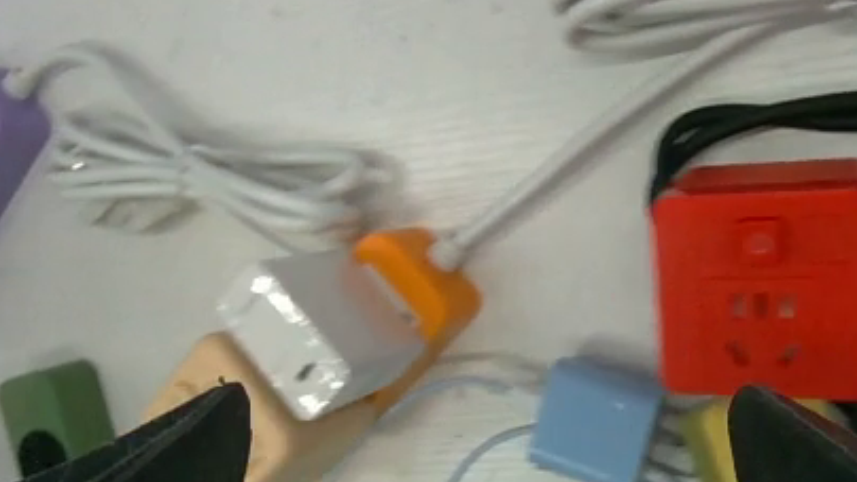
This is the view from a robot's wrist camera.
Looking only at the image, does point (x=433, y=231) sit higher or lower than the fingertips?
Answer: higher
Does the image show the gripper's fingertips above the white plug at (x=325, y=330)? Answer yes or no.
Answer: no
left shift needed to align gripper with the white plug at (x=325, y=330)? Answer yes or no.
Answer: yes
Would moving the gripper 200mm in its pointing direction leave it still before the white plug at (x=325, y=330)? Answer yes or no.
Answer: no
